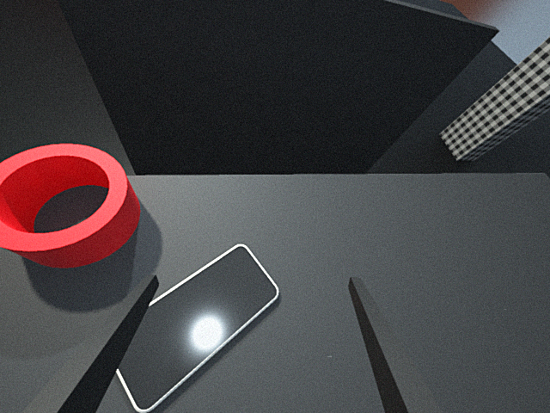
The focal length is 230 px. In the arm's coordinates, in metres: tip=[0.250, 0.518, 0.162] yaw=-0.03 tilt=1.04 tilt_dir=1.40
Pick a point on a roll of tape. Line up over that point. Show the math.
Roll of tape: at (51, 178)
Spot straight below the gripper: (230, 310)
Error right in the image: about -0.182 m
Error up in the image: about 0.109 m
Image right, in the arm's axes = (cos(yaw), sin(yaw)) = (cos(-0.03), sin(-0.03)) = (1.000, -0.030)
Image up, in the arm's axes = (-sin(yaw), cos(yaw)) = (0.030, 1.000)
Move = error right * image right + error up * image up = -0.182 * (1.000, -0.030) + 0.109 * (0.030, 1.000) = (-0.179, 0.114) m
New position = tip + move = (0.250, 0.518) + (-0.179, 0.114) = (0.071, 0.632) m
Length of the move = sqrt((-0.179)^2 + 0.114^2) = 0.212 m
Lined up before moving (within 0.02 m)? 0.212 >= 0.02, so no
